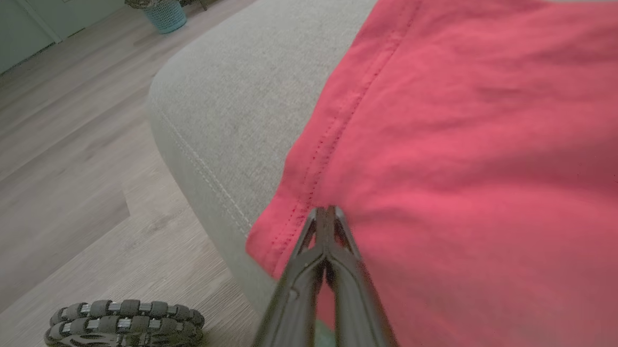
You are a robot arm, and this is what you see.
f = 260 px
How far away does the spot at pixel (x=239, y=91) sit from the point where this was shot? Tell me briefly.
217 mm.
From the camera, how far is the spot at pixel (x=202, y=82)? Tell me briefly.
The camera is 249 mm from the spot at pixel (x=202, y=82).
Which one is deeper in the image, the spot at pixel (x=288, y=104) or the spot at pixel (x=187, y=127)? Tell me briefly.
That would be the spot at pixel (x=187, y=127).
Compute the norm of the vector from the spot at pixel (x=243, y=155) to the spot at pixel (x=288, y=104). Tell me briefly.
I'd say 48 mm.
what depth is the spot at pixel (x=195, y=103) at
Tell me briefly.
Somewhere near 238 mm.
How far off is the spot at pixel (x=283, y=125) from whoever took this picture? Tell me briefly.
It's about 179 mm away.
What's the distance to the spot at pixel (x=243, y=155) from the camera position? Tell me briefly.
I'd say 184 mm.
